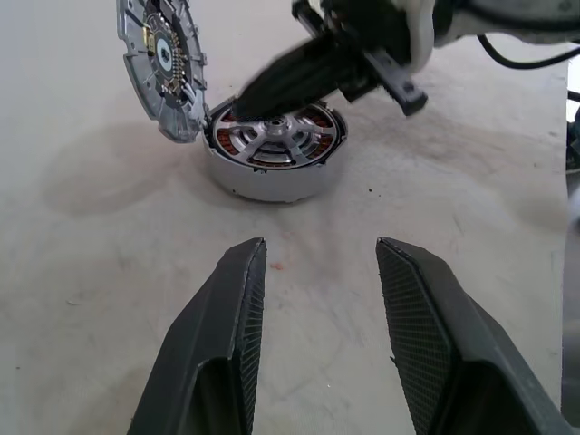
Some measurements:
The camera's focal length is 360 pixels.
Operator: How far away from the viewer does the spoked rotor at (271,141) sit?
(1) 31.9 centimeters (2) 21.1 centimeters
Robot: (2) 21.1 centimeters
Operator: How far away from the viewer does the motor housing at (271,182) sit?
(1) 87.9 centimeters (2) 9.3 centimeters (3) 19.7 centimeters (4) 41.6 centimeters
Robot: (3) 19.7 centimeters
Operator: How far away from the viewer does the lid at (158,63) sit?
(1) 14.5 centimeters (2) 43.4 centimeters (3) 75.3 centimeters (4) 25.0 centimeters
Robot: (1) 14.5 centimeters
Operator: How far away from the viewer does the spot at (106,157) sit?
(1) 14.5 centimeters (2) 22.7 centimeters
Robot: (2) 22.7 centimeters
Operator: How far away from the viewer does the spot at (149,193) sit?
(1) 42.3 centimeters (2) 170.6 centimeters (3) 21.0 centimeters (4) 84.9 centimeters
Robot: (3) 21.0 centimeters
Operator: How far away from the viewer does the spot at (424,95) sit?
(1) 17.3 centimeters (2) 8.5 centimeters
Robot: (1) 17.3 centimeters
